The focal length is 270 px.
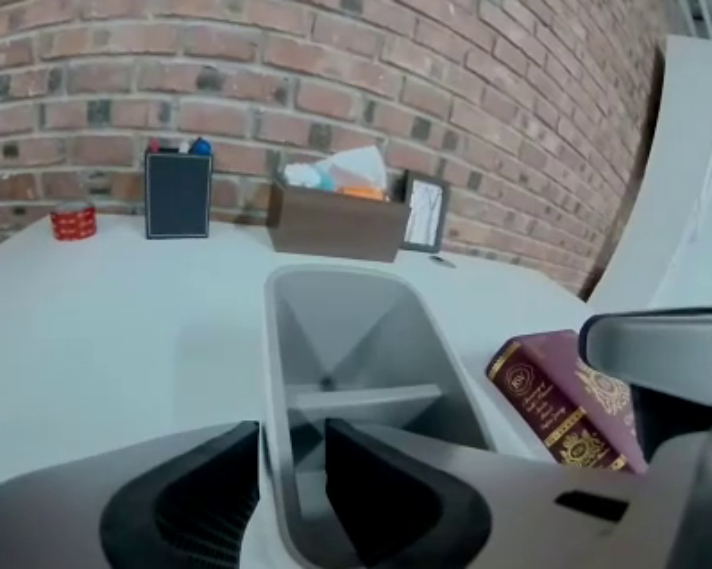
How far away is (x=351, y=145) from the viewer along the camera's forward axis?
17.64 inches

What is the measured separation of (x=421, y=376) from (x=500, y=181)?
2.086 feet

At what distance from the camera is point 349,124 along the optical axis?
427 millimetres

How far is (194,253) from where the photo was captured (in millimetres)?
297

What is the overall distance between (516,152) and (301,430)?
2.447ft

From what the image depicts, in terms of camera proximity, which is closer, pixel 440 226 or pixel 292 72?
pixel 292 72

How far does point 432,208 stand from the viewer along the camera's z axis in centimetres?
54.8

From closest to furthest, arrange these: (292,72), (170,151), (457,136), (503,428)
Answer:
(503,428) < (170,151) < (292,72) < (457,136)

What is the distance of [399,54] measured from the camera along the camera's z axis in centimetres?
39.5

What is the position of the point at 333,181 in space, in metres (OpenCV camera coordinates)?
(-0.028, -0.147, 0.371)

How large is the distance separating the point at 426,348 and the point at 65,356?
0.244 m

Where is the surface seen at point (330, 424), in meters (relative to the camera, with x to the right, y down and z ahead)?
(-0.009, 0.060, 0.108)

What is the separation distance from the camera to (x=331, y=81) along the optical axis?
1.244 ft

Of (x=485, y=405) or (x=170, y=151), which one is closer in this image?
(x=485, y=405)

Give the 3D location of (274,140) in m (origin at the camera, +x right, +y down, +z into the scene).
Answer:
(-0.124, -0.236, 0.393)

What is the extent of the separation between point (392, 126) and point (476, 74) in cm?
22.8

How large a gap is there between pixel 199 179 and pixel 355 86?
0.987 ft

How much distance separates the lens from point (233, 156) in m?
0.378

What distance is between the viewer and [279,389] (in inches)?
4.15

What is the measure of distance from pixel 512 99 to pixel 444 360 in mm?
665

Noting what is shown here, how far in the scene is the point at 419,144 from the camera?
19.55 inches

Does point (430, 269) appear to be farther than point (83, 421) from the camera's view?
Yes

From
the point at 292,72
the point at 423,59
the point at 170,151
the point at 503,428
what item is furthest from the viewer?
the point at 423,59
